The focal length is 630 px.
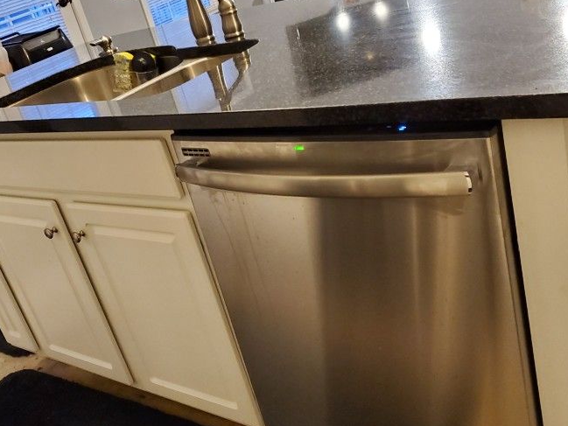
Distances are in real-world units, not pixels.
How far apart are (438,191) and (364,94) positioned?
0.16 metres

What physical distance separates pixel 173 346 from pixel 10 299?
0.72 meters

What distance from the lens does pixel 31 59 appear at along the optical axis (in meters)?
2.96

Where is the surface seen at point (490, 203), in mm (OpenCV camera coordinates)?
(252, -12, 778)

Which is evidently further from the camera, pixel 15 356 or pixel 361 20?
pixel 15 356

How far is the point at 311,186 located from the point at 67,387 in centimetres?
138

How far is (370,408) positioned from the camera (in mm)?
1097

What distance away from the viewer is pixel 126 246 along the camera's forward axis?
1.36m

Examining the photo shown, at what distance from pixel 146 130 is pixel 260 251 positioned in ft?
0.98

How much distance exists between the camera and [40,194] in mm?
1464

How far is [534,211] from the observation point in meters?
0.77

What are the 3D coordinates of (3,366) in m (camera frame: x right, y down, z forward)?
(-0.95, 0.52, 2.15)

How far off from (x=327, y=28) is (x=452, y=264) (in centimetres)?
70

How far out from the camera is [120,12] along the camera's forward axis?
5.01 m

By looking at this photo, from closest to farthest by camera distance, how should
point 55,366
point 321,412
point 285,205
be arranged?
point 285,205 < point 321,412 < point 55,366

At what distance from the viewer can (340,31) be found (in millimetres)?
1287

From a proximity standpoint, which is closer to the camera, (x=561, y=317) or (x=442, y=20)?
(x=561, y=317)

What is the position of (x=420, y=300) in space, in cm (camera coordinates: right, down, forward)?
(19, 12, 91)

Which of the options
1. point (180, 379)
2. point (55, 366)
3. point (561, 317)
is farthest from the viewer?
point (55, 366)

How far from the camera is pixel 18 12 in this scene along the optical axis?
436 centimetres

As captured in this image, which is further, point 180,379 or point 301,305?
point 180,379

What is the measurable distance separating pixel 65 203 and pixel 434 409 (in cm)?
90

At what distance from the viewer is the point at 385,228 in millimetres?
879
